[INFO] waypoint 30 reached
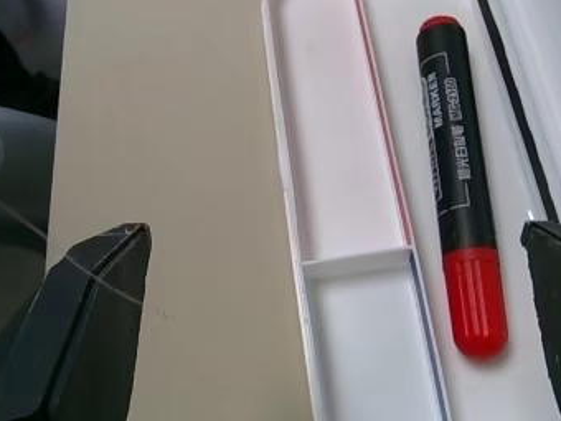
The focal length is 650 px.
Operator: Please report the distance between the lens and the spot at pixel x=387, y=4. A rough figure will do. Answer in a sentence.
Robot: The spot at pixel x=387, y=4 sits 26 centimetres from the camera.
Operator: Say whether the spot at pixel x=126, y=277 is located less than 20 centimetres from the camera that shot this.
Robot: yes
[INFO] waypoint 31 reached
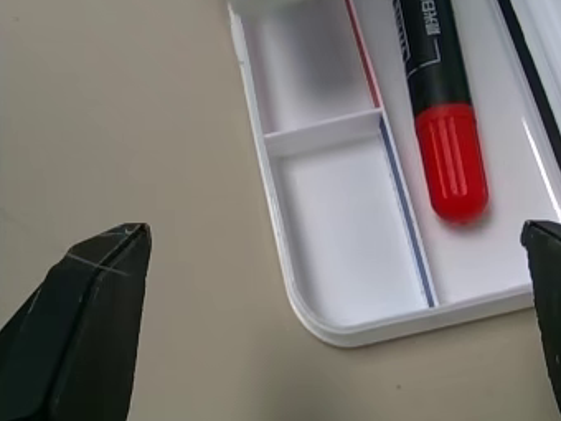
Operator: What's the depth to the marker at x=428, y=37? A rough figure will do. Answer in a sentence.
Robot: The marker at x=428, y=37 has a depth from the camera of 19 centimetres.
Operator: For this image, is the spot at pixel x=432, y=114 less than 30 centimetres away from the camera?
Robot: yes
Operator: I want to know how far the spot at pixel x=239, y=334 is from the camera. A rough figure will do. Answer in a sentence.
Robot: The spot at pixel x=239, y=334 is at a depth of 19 centimetres.
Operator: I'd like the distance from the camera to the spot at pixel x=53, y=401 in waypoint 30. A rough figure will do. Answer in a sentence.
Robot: The distance from the camera to the spot at pixel x=53, y=401 in waypoint 30 comes out to 8 centimetres.
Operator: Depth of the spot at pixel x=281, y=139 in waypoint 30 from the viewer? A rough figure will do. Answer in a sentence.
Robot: By my estimate, the spot at pixel x=281, y=139 in waypoint 30 is 24 centimetres from the camera.
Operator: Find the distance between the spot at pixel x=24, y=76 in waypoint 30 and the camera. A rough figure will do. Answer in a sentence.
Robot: The depth of the spot at pixel x=24, y=76 in waypoint 30 is 96 centimetres.
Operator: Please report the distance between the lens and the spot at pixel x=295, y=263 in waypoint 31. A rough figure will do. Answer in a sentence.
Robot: The spot at pixel x=295, y=263 in waypoint 31 appears at a camera distance of 19 centimetres.
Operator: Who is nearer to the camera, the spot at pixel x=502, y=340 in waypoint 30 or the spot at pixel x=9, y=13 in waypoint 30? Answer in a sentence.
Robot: Comparing how far the spot at pixel x=502, y=340 in waypoint 30 and the spot at pixel x=9, y=13 in waypoint 30 are from the camera, the nearer is the spot at pixel x=502, y=340 in waypoint 30.
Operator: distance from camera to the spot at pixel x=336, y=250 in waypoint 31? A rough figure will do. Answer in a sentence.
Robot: The distance between the lens and the spot at pixel x=336, y=250 in waypoint 31 is 19 centimetres.
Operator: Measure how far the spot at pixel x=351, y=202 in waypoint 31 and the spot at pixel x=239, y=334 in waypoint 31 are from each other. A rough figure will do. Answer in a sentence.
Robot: Measured point to point, the spot at pixel x=351, y=202 in waypoint 31 and the spot at pixel x=239, y=334 in waypoint 31 are 5 centimetres apart.
